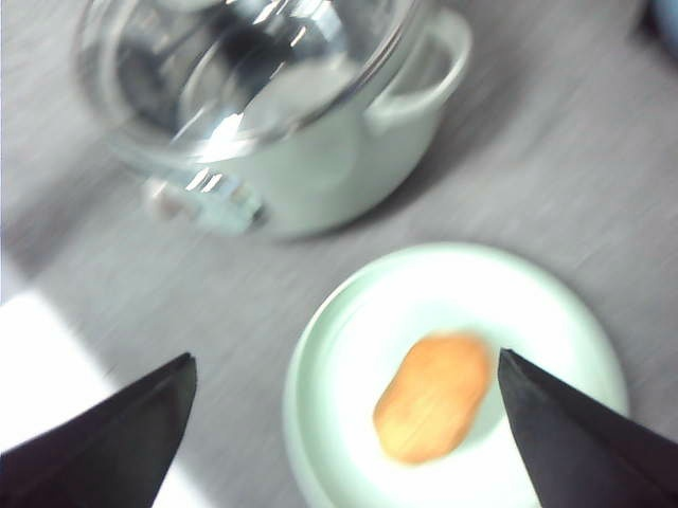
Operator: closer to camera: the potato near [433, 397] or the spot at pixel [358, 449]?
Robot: potato near [433, 397]
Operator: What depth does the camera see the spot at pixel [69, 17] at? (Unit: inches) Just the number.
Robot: 23.3
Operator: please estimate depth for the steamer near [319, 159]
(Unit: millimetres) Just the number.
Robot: 288
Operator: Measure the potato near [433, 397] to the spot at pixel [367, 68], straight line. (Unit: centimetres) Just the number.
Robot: 18.6
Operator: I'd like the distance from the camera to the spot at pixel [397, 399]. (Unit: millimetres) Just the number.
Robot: 273
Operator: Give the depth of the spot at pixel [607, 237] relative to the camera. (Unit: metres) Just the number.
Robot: 0.331
